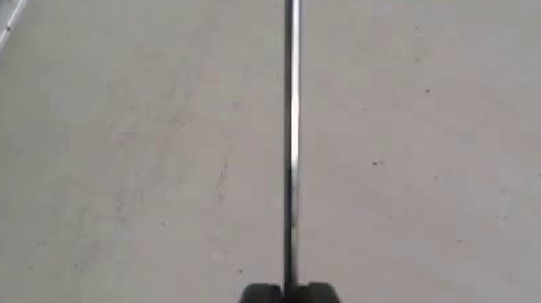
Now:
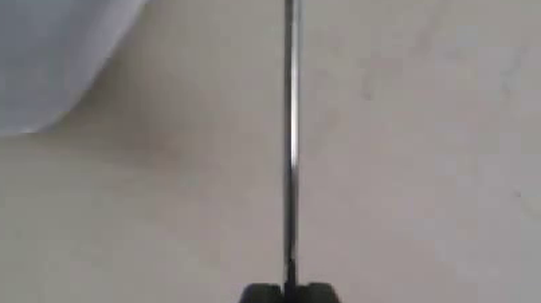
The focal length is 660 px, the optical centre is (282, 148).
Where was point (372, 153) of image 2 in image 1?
[133, 261]
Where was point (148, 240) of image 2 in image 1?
out of view
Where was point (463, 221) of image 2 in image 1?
[209, 298]
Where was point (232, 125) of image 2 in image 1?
[17, 261]
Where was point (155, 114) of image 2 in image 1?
out of view
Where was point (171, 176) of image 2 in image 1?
out of view
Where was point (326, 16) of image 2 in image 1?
[79, 163]
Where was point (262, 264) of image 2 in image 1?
out of view
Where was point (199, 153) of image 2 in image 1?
out of view
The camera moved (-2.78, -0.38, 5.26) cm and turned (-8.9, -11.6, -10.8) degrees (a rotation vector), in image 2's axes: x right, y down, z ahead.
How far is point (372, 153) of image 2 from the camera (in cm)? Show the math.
Match in image 1: (133, 261)
Lens distortion: small
With the camera's turn undone = (133, 261) rotated by (8.9, 11.6, 10.8) degrees = (261, 140)
Parallax in x = 261 - 372 = -111 px
Pixels from centre = 261 - 282 = -21 px
Depth = (focal length * move right - pixels from centre * move ahead) / parallax = (660 * (-2.78) - (-21) * 5.26) / (-111) = (-1834.8 - (-110.46)) / (-111) = -1724.34 / (-111) = 15.5 cm
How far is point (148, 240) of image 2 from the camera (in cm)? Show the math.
Match in image 1: out of view, so can't triangulate
Estimated depth: about 17.1 cm
